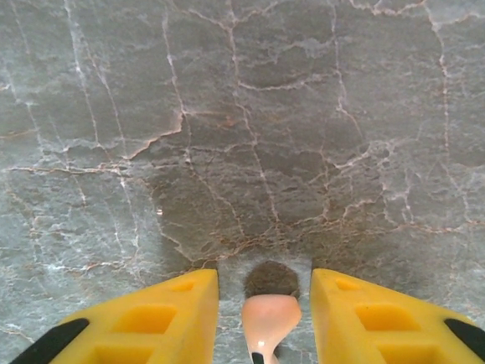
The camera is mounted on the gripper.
### displacement to the pale pink earbud near (x=270, y=315), fingertip origin, gripper axes
Give it in cm.
Travel 0.2 centimeters to the right, 0.4 centimeters down and 0.8 centimeters back.

